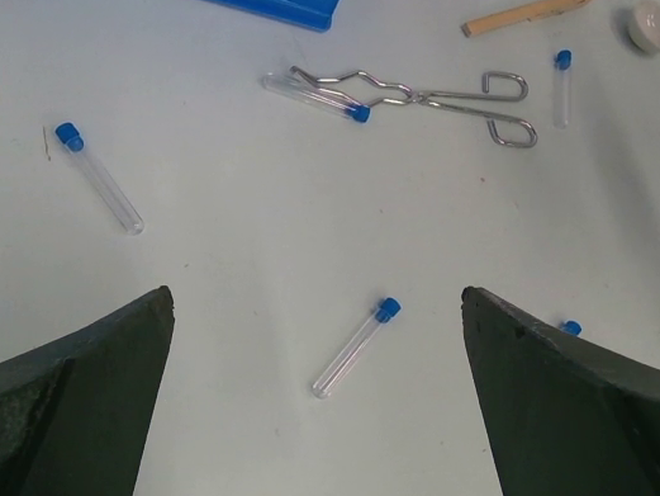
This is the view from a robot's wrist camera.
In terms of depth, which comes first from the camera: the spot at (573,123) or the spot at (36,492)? The closer one is the spot at (36,492).
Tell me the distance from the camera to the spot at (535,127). Somewhere near 18.3 inches.
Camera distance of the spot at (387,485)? 13.1 inches, roughly.
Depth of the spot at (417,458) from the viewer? Roughly 13.6 inches from the viewpoint.
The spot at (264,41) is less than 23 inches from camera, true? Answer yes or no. Yes.
